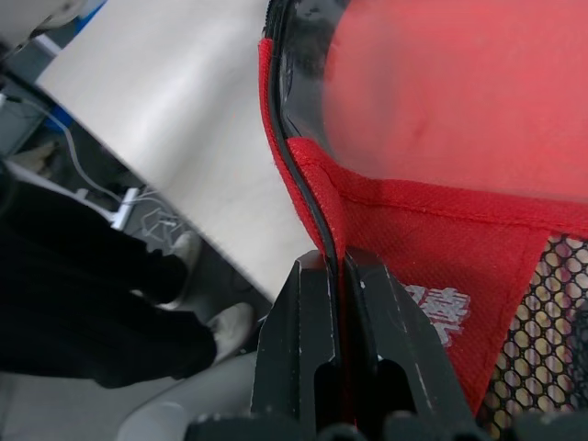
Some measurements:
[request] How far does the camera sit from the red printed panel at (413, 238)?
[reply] 0.110 metres.
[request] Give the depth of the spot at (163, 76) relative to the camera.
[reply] 0.331 metres.
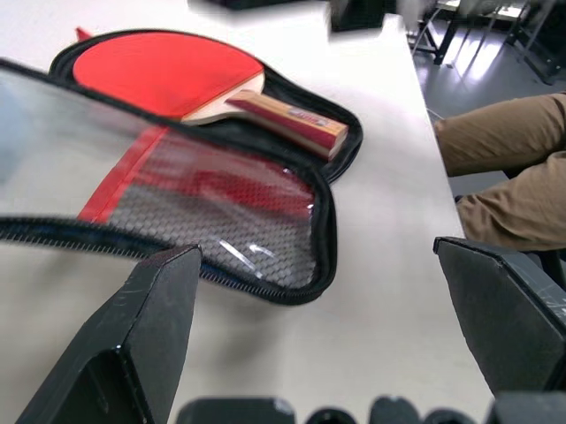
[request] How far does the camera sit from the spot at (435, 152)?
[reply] 0.299 metres.
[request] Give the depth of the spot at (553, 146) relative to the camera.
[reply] 0.782 metres.
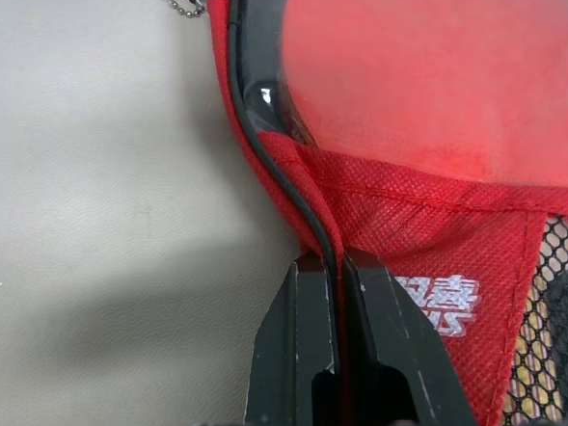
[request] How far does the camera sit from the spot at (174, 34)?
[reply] 0.131 metres.
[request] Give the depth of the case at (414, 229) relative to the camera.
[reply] 0.104 metres.
